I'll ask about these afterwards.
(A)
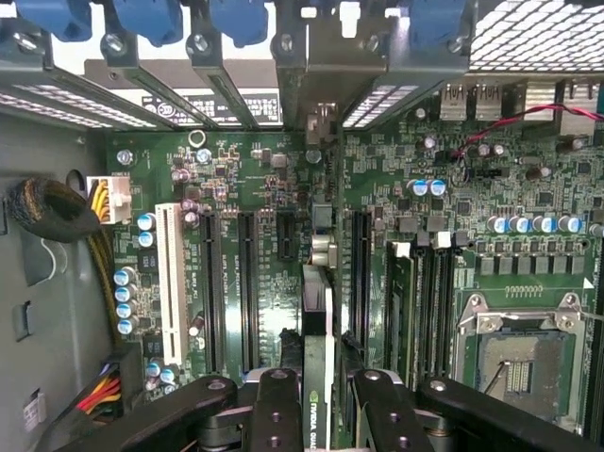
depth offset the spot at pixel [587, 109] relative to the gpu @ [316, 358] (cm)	4.1
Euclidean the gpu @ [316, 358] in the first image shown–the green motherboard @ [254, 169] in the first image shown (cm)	10.8
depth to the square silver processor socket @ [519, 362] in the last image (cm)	21.6
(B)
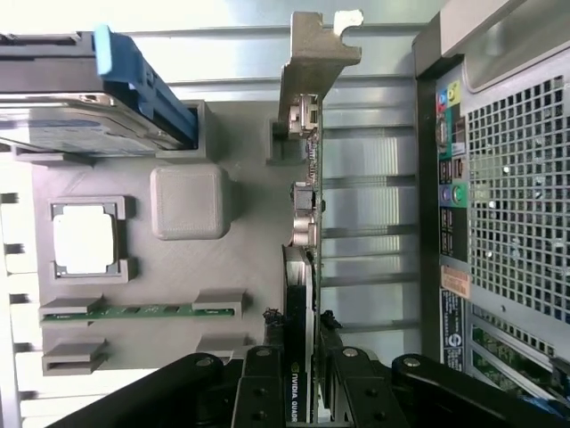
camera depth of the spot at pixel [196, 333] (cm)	27.6
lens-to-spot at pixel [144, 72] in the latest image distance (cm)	13.5
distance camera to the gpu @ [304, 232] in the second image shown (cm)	15.1
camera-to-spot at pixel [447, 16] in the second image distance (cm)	21.5
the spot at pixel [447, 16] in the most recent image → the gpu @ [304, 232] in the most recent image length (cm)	17.2
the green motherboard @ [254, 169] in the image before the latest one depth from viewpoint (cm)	19.9
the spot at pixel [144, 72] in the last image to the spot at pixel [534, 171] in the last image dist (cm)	18.4
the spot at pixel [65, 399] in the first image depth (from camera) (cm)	17.1
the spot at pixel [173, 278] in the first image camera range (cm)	19.5
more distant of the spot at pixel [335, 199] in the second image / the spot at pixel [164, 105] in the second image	spot at pixel [335, 199] in the second image
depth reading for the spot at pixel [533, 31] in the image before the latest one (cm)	11.5
